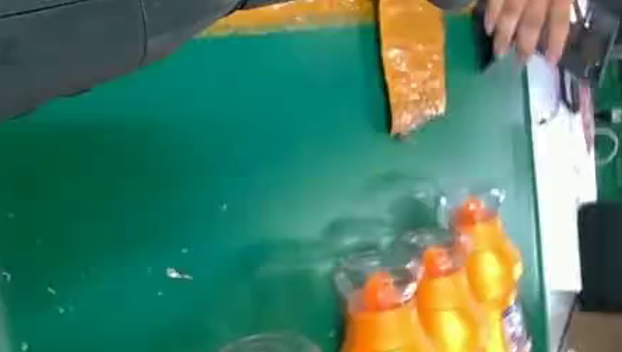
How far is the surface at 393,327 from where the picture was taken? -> Close to 42.4 centimetres.
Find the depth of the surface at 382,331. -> The surface at 382,331 sits about 42.3 centimetres away.
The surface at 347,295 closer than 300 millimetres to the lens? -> no
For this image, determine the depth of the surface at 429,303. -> Roughly 50.1 centimetres.
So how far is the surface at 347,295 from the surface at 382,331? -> Around 3.5 centimetres.
